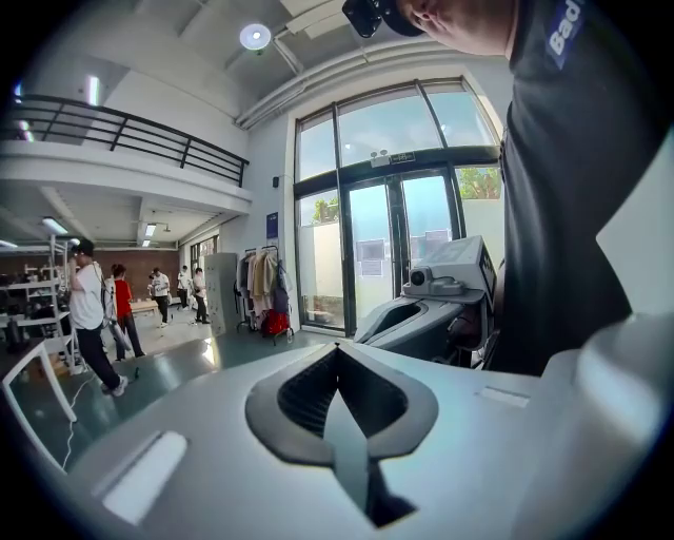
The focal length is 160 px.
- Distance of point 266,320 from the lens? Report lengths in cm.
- Point 266,320 has a depth from the camera of 207.0 cm.
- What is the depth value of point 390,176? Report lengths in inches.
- Point 390,176 is at a depth of 71.3 in.
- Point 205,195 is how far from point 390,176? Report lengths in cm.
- The Euclidean distance from point 390,176 to point 205,195 measures 260.9 cm.
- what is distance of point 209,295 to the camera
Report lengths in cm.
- The z-distance from the camera to point 209,295 is 265.6 cm.
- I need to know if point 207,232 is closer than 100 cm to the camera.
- no
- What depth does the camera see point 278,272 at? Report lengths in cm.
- In camera coordinates, point 278,272 has a depth of 204.6 cm.
